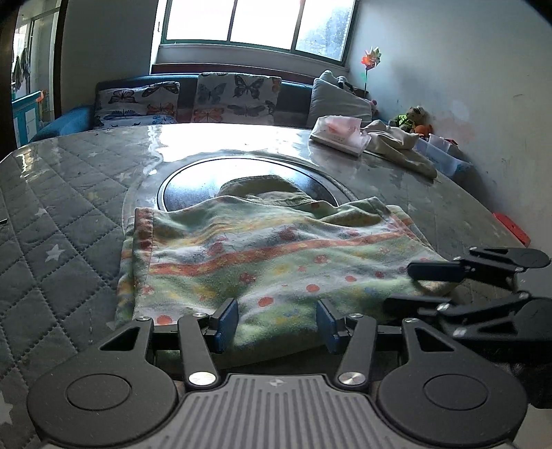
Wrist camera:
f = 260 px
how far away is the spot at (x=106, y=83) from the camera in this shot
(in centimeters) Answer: 127.3 cm
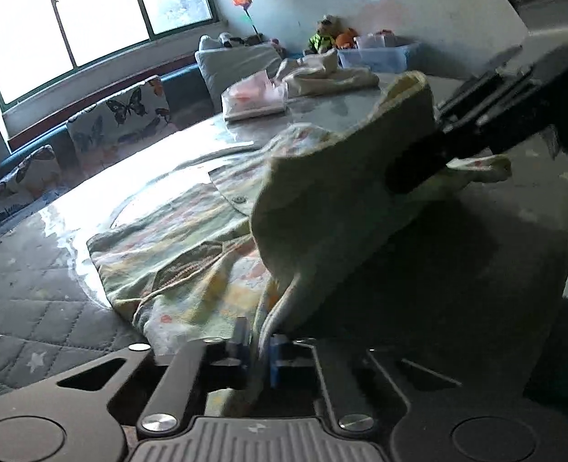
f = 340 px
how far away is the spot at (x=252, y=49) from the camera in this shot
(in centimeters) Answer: 207.1 cm
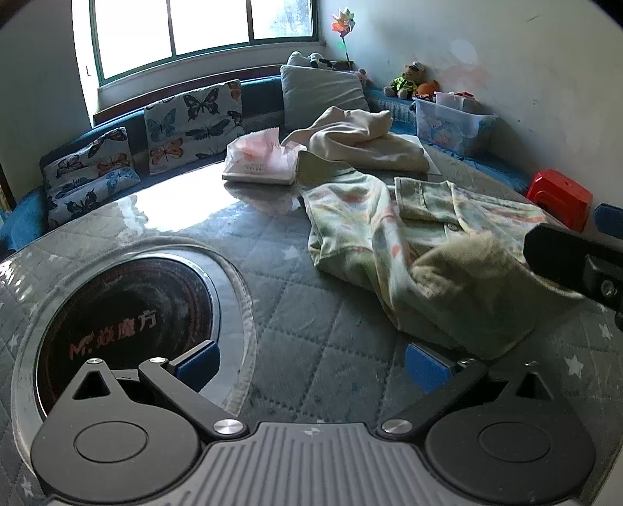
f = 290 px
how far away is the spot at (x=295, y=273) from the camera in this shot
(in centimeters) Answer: 28.1 cm
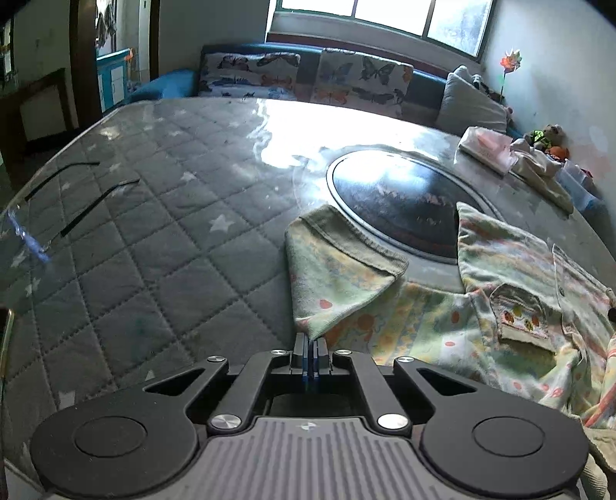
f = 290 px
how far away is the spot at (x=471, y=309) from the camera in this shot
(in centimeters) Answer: 21.5 cm
